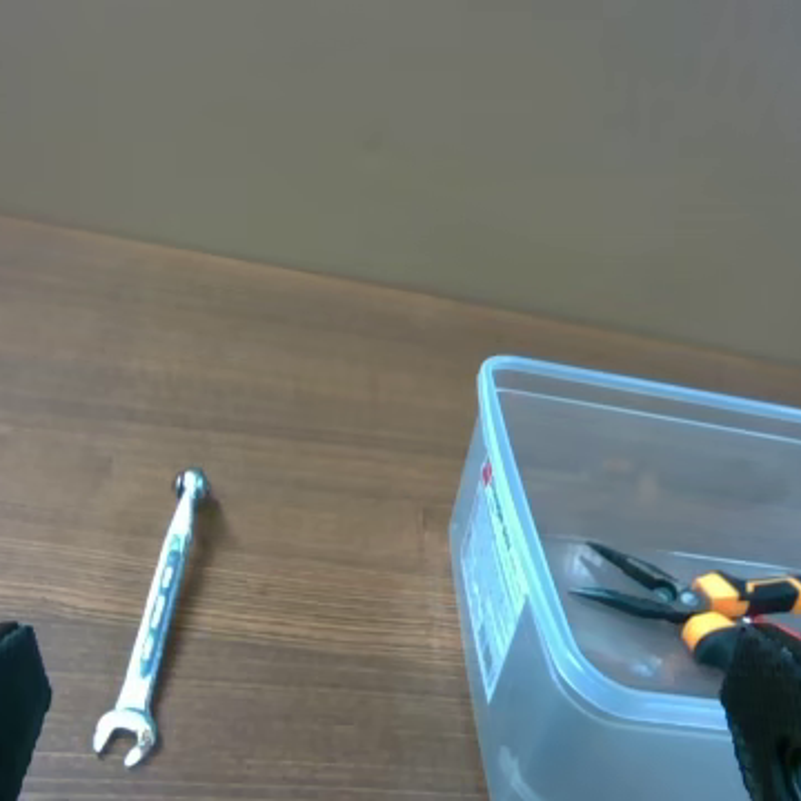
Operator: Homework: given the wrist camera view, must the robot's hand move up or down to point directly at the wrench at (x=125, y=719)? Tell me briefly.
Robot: The gripper should go down.
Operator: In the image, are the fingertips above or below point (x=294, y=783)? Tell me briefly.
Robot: The fingertips appear above point (x=294, y=783) in the image.
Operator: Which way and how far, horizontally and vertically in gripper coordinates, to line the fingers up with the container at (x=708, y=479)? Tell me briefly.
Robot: Move 0.163 meters to the right and 0.127 meters down.
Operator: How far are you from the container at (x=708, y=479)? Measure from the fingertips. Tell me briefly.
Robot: Estimated at 0.321 meters.
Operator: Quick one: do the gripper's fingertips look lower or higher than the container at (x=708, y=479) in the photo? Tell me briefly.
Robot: The gripper's fingertips are lower in the photo.
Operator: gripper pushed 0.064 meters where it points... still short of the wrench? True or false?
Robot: True
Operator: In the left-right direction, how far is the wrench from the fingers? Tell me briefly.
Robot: Roughly 0.091 meters to the left.
